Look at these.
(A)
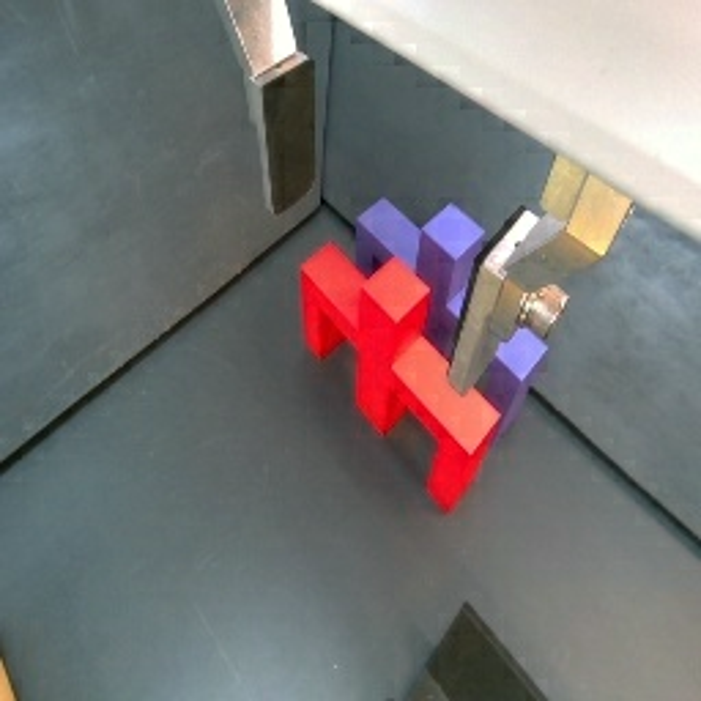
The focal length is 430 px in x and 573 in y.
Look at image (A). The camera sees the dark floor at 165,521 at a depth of 29.6 cm.
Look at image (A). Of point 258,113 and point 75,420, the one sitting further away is point 75,420.
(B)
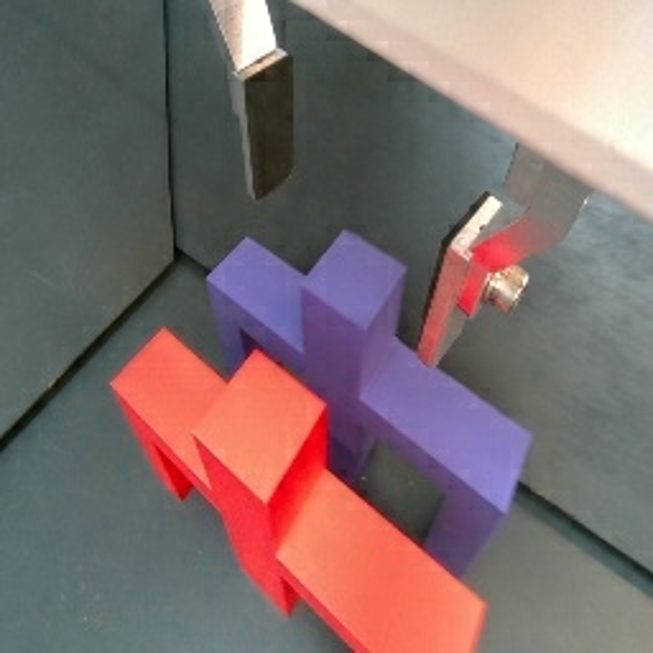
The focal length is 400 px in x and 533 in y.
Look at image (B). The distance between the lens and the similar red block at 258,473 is 11.7 cm.
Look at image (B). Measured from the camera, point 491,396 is 21.9 cm away.
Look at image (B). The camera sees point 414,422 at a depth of 16.4 cm.
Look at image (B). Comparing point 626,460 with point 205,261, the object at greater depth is point 205,261.
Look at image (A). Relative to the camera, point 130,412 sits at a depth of 33.6 cm.
